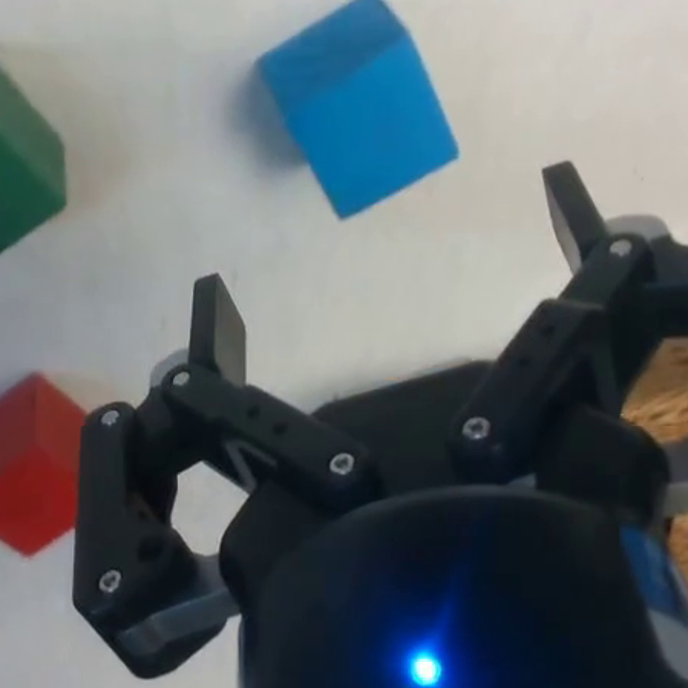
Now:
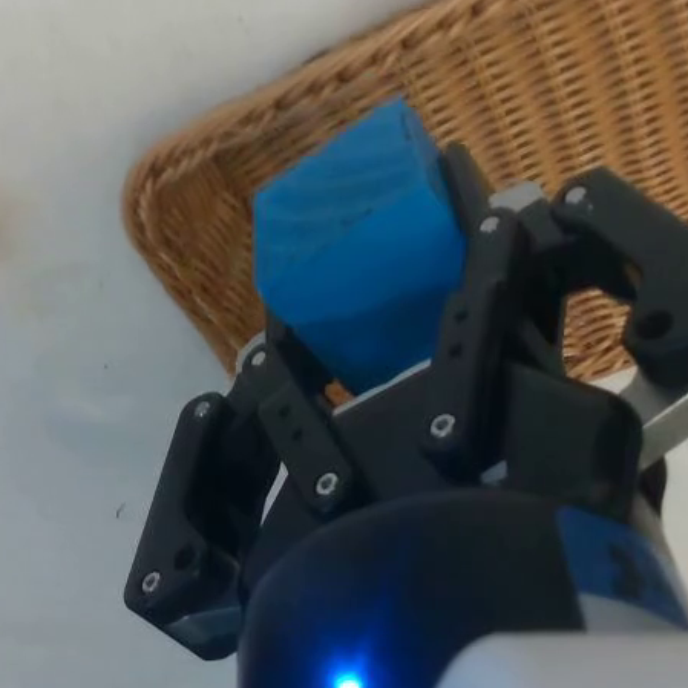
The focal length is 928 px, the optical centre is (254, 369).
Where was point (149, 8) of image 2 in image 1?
[364, 319]
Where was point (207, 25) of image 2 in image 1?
[401, 339]
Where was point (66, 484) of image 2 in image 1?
[63, 675]
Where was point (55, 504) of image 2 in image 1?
out of view
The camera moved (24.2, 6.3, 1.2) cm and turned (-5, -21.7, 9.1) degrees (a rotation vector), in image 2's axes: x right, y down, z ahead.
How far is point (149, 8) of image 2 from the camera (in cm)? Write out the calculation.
In image 1: (364, 319)
Lens distortion: small
Without the rotation = (364, 319) rotated by (5, 21.7, -9.1) degrees = (740, 175)
Shift in x = 740 − 149 = 591 px
Pixels from centre = 740 − 254 = 486 px
Depth = (focal length × move right − pixels from centre × move ahead) ÷ shift = (928 × 24.2 − 486 × 1.2) ÷ 591 = (22457.6 − 583.2) ÷ 591 = 21874.4 ÷ 591 = 37.0 cm
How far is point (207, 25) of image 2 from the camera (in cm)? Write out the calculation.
In image 1: (401, 339)
Lens distortion: small
Without the rotation = (401, 339) rotated by (5, 21.7, -9.1) degrees = (791, 189)
Shift in x = 791 − 207 = 584 px
Pixels from centre = 791 − 254 = 537 px
Depth = (focal length × move right − pixels from centre × move ahead) ÷ shift = (928 × 24.2 − 537 × 1.2) ÷ 584 = (22457.6 − 644.4) ÷ 584 = 21813.2 ÷ 584 = 37.4 cm
